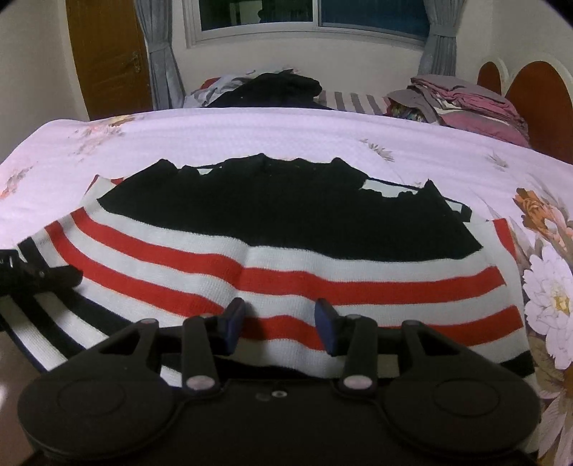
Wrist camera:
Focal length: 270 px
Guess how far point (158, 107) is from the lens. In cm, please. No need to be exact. About 158 centimetres
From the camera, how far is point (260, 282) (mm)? About 168 millimetres
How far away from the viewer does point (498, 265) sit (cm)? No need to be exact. About 17 centimetres
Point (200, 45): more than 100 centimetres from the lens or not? Yes
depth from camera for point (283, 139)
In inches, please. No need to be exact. About 14 inches
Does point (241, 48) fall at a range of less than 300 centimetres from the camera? Yes
